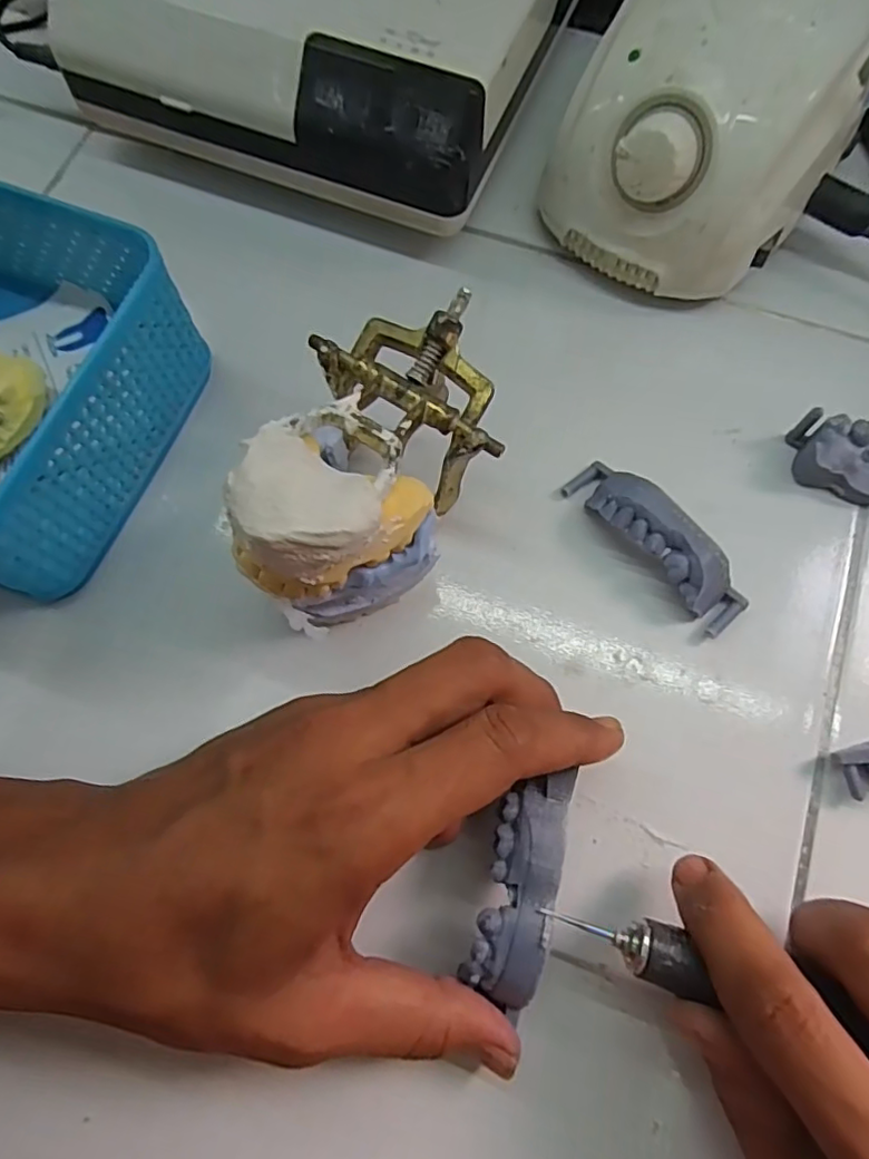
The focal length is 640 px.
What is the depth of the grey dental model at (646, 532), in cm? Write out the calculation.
Opposite edges: (585, 468), (738, 616)
Physical size ≈ 8.2 cm
Apparent size = √((738 - 585)² + (616 - 468)²) = 213 px
Distance = focal length × physical size / apparent size = 640 × 8.2 / 213 = 24.6 cm
